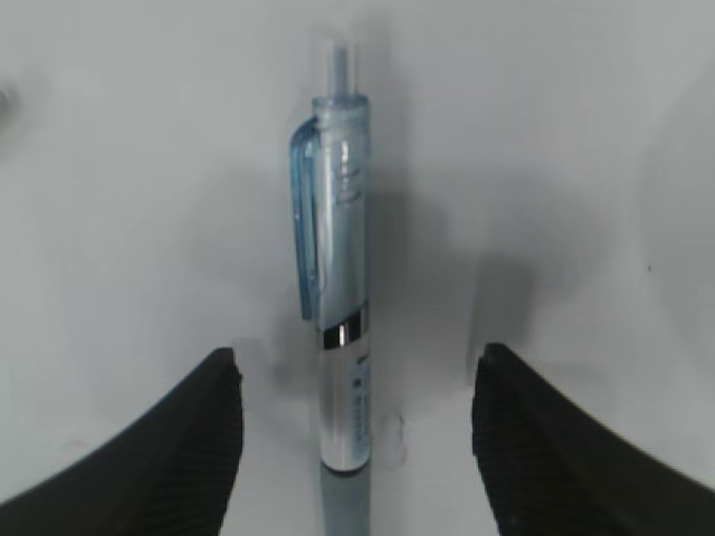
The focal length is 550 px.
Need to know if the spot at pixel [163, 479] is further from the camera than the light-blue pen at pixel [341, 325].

No

